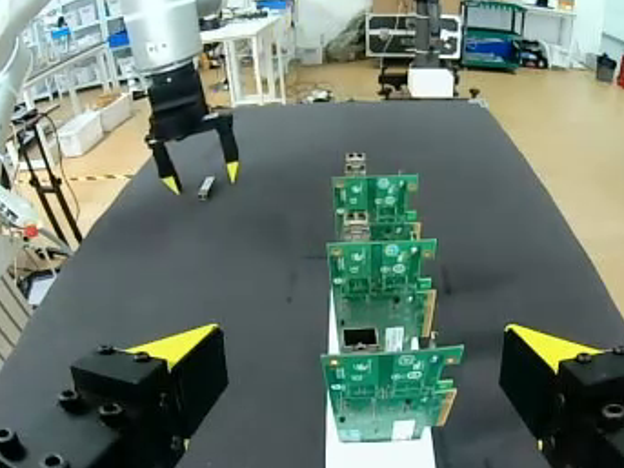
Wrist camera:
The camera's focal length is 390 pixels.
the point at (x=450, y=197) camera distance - 496 mm.
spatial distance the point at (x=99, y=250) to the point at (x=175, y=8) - 337 mm.
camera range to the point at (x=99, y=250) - 494 mm.
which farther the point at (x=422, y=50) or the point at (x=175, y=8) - The point at (x=422, y=50).
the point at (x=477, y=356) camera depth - 306 mm.
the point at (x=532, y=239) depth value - 407 mm.
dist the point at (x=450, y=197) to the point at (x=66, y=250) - 1871 mm.
